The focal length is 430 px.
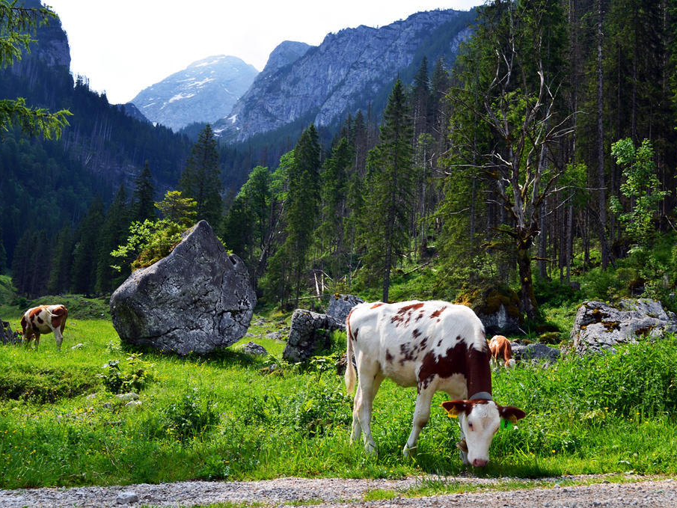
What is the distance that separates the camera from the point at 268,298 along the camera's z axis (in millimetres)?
49723

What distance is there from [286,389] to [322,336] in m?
5.23

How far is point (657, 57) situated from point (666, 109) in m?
5.70

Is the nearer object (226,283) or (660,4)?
(226,283)

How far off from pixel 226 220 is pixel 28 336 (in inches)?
1664

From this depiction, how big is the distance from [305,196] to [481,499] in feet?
143

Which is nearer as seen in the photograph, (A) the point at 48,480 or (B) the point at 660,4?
(A) the point at 48,480

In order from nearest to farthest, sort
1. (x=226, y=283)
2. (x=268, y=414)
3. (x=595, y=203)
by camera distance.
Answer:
(x=268, y=414), (x=226, y=283), (x=595, y=203)

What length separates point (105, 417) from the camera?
876 cm

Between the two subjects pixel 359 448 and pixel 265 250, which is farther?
pixel 265 250

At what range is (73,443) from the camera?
24.4ft

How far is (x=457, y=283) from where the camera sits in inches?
1033

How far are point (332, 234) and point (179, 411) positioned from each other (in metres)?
45.1

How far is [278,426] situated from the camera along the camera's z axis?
25.6 ft

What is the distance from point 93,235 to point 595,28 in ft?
245

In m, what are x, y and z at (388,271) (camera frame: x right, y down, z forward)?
(4.12, 1.40, 35.19)

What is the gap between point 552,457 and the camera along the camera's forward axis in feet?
20.4

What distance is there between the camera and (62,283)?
7988cm

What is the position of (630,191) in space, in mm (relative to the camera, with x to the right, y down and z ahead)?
(18977, -4080, 27460)

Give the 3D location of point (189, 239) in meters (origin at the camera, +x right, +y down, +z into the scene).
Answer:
(-6.08, -0.61, 17.77)

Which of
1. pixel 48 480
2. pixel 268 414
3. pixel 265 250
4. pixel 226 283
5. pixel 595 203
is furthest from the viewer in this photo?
pixel 265 250

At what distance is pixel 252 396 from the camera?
985cm

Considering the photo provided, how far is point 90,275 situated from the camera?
6801 centimetres
